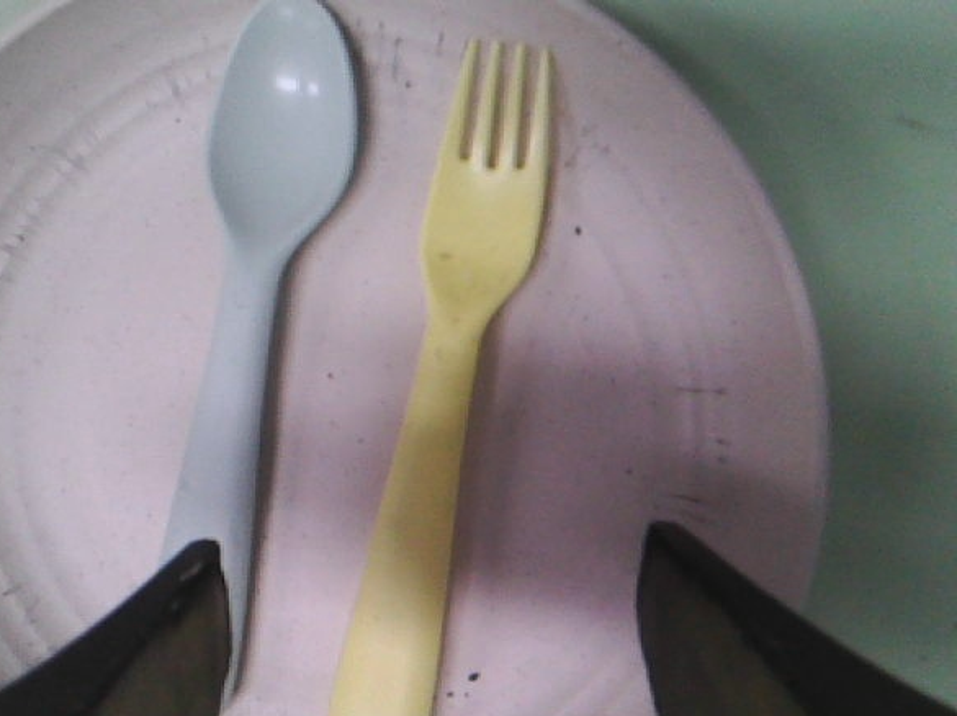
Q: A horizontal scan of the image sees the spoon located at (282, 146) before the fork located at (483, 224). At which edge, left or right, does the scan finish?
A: right
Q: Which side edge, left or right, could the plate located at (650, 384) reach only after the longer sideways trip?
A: left
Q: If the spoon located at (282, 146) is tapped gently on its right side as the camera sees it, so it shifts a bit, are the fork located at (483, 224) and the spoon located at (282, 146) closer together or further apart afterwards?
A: further apart
